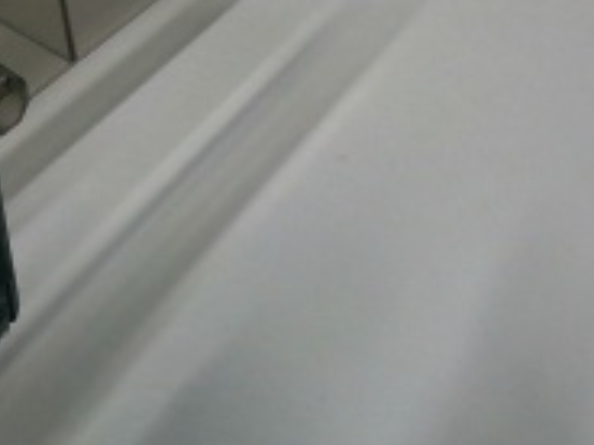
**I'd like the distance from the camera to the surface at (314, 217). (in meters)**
0.143 meters

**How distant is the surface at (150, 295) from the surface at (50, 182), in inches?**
1.4 inches

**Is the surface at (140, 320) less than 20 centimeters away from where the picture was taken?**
yes

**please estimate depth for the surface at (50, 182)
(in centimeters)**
14.6 centimeters

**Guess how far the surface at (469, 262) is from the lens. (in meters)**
0.138 meters

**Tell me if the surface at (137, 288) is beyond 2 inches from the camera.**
yes

